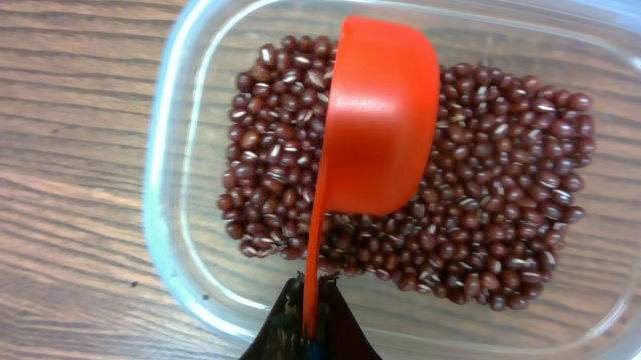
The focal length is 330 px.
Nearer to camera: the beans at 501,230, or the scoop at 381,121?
scoop
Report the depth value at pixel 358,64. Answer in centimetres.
9.4
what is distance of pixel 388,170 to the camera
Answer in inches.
3.8
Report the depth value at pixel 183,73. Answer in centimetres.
16.3
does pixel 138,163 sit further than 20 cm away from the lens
no
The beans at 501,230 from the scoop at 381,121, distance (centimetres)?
7.1
